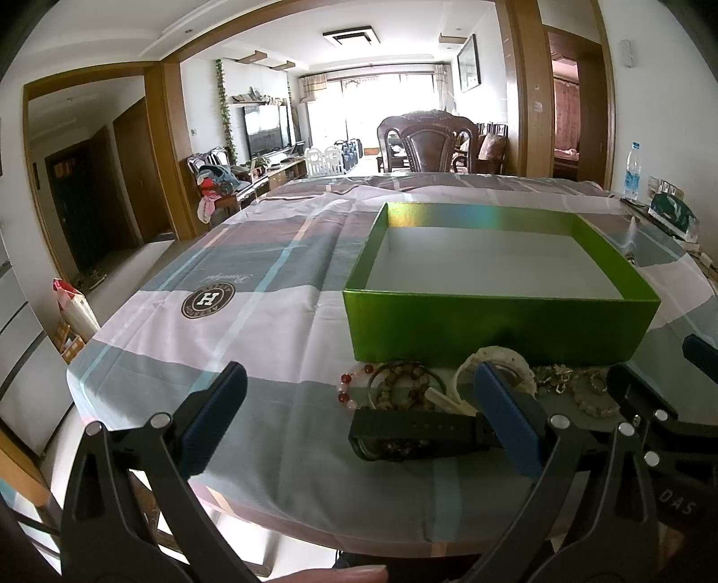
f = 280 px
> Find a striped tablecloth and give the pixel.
(x=233, y=354)
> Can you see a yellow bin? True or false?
false
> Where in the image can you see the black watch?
(x=418, y=435)
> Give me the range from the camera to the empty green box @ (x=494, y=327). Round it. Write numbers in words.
eighteen centimetres
